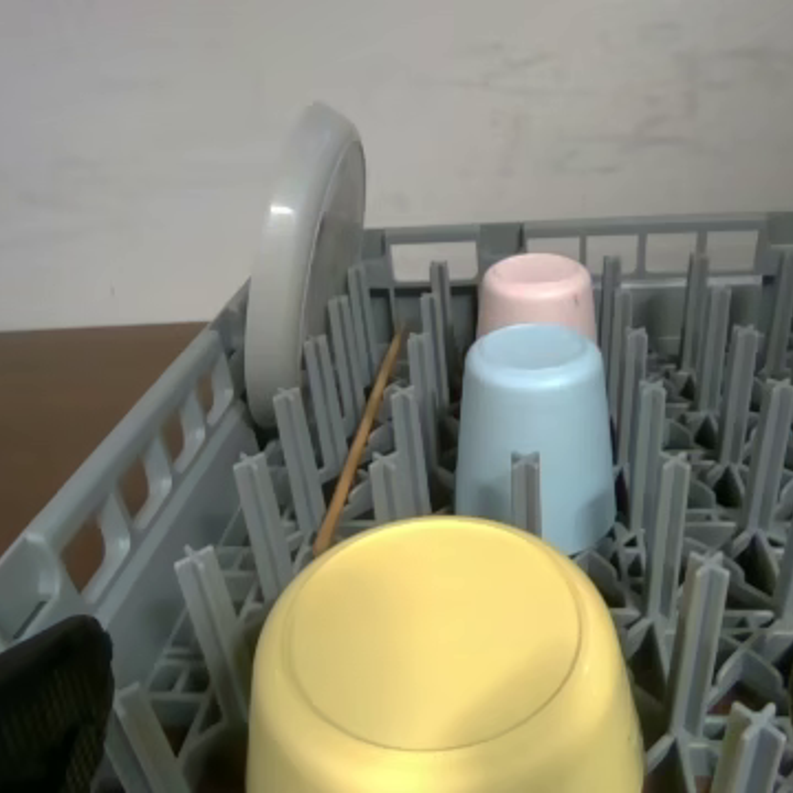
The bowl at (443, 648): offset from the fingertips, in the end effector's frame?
Left 0.1 cm, down 6.4 cm and forward 6.8 cm
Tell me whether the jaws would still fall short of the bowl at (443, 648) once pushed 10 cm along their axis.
No
